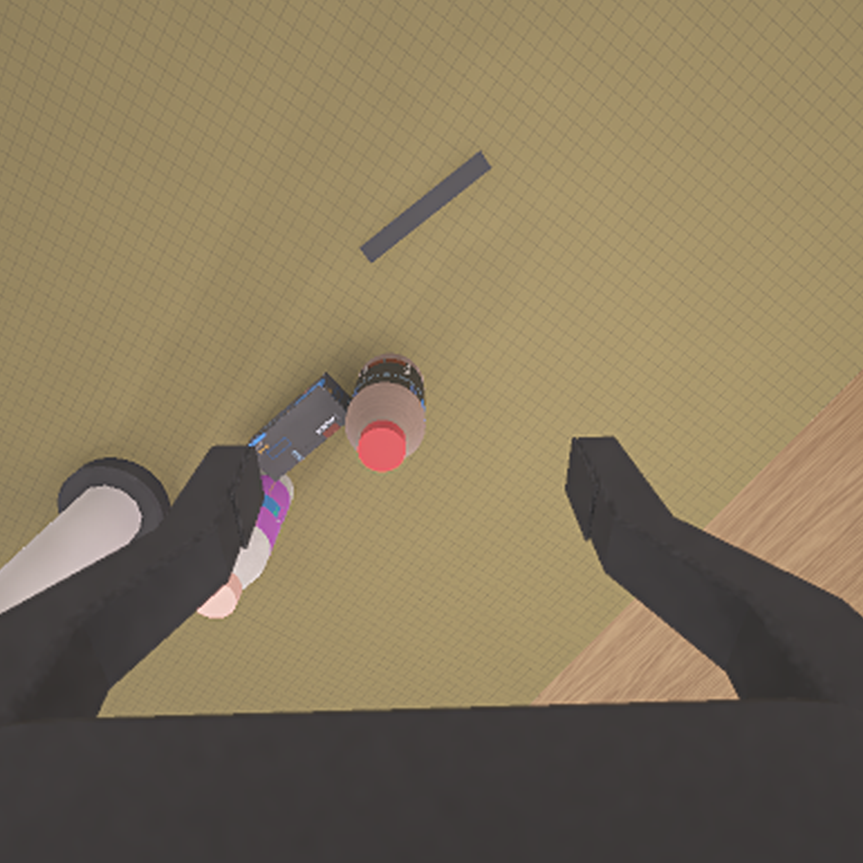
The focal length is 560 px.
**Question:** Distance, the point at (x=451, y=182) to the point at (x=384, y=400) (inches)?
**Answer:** 6.6 inches

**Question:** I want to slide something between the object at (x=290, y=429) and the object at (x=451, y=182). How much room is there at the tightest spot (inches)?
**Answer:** 3.8 inches

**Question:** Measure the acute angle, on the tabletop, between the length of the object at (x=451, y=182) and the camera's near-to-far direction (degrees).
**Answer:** 56 deg

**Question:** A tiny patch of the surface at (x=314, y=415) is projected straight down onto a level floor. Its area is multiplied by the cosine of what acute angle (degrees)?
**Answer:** 0 deg

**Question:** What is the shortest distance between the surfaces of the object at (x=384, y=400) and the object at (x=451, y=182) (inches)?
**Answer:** 2.9 inches

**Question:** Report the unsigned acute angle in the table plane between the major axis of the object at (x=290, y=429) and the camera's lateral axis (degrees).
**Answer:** 40 deg

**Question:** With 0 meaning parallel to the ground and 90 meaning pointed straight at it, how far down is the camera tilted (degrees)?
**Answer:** 66 deg

